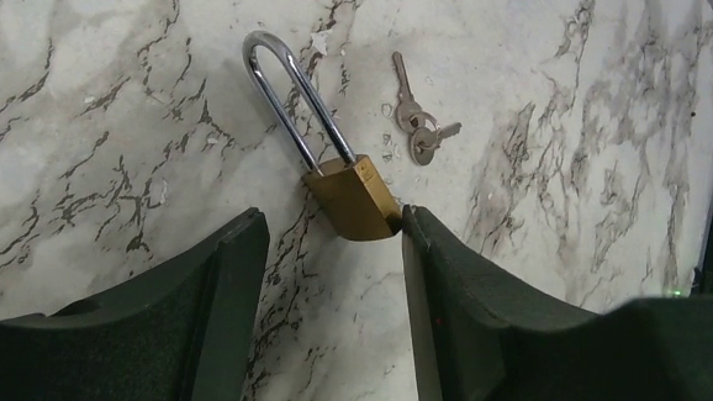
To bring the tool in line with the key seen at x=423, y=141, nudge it right.
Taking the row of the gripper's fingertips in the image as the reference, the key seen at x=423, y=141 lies above it.
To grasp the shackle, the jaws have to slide left.
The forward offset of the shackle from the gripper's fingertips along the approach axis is 4.9 cm.
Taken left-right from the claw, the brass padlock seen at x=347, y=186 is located 0.5 cm to the right.
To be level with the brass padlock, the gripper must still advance 0.7 cm.
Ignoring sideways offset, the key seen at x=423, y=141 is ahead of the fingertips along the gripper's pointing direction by 5.0 cm.
